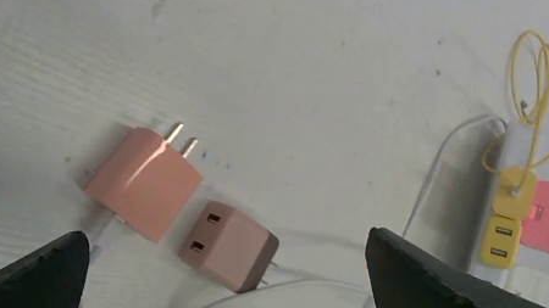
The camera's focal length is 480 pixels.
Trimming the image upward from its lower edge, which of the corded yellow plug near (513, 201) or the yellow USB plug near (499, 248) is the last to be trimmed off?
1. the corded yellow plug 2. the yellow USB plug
1
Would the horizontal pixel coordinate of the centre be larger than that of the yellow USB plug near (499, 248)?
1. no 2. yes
1
